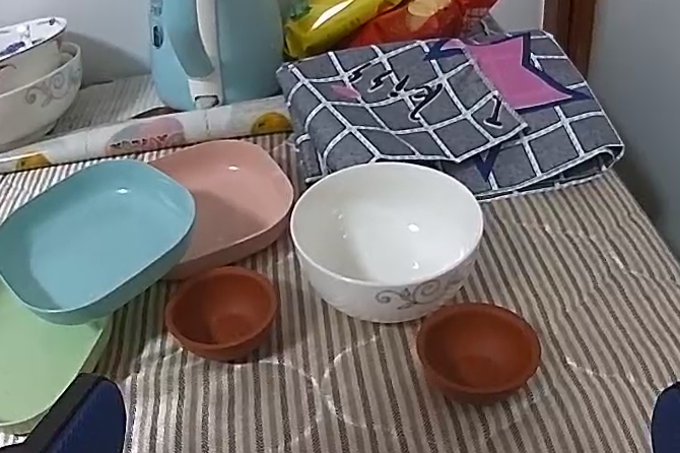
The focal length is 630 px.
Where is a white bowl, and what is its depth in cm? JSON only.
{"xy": [384, 237], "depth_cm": 43.7}
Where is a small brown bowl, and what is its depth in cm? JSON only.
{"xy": [479, 351], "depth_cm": 36.7}
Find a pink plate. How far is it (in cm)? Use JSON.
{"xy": [243, 195], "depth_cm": 50.8}
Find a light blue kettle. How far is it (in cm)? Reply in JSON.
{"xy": [214, 12], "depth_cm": 54.8}
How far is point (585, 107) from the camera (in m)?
0.52
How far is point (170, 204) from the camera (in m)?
0.42
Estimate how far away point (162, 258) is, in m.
0.37
